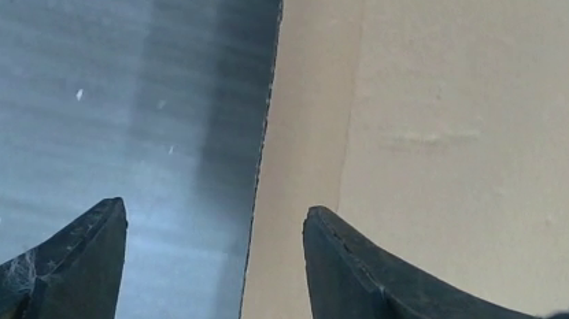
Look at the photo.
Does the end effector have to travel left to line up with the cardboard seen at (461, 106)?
Nope
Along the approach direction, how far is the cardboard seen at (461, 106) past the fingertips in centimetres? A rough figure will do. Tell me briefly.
Approx. 8 cm.
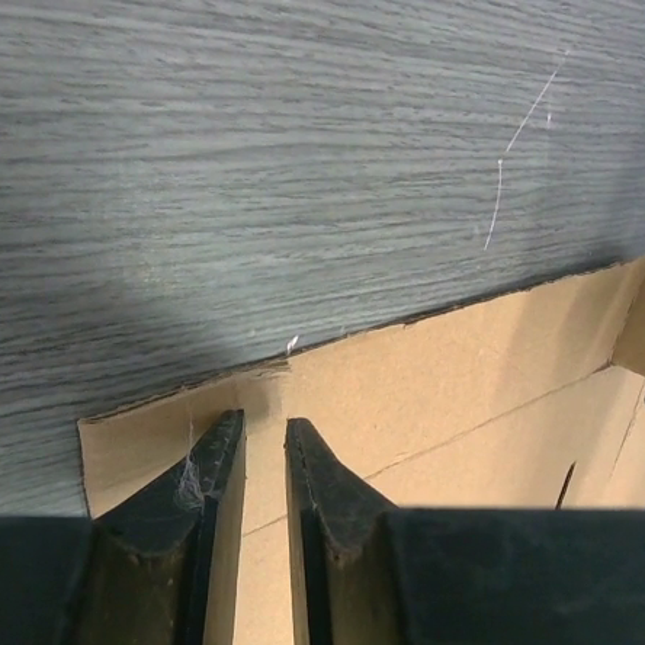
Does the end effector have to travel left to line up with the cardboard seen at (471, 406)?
Nope
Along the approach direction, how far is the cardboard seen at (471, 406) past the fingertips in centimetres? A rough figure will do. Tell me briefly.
Approx. 4 cm.
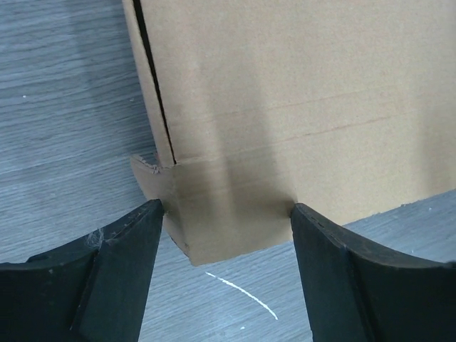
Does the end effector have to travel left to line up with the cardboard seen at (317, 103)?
Nope
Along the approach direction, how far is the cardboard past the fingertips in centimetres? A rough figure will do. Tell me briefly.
Approx. 4 cm.
